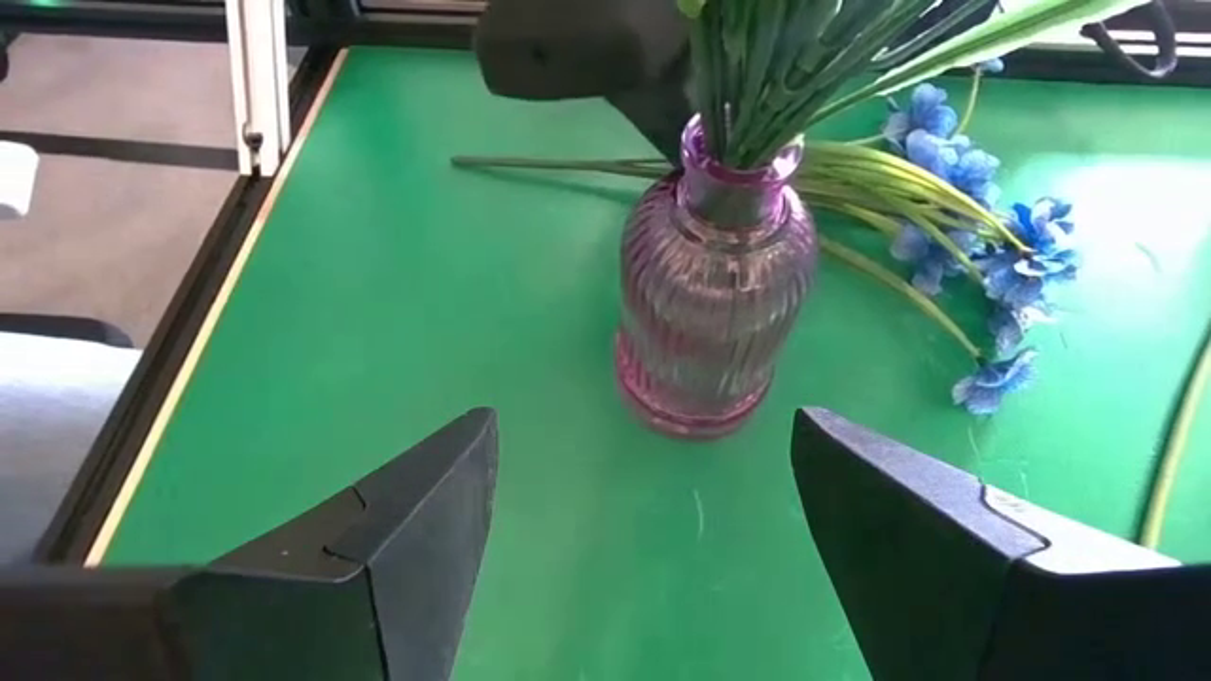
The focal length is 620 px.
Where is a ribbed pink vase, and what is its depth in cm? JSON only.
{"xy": [721, 229], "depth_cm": 17.1}
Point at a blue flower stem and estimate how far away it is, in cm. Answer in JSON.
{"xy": [928, 303], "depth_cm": 26.7}
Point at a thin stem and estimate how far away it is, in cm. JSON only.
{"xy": [1196, 386], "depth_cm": 25.4}
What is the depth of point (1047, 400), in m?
0.255
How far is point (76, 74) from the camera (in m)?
1.568
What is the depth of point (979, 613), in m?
0.064
